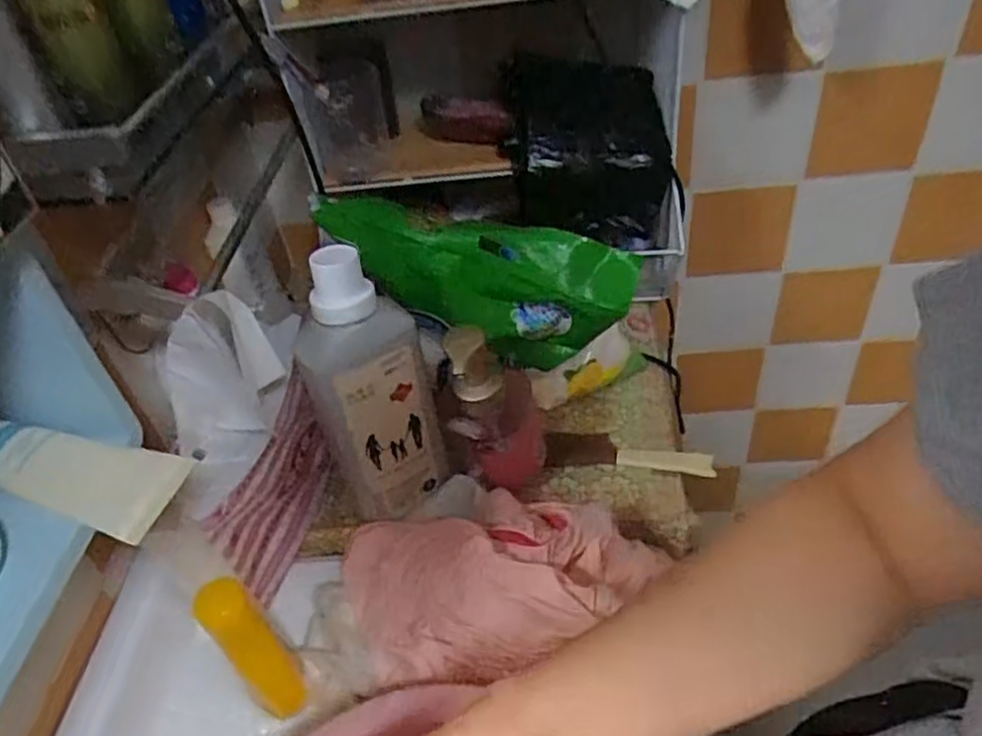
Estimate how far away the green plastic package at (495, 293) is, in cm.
61.9
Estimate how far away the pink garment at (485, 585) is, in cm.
55.8
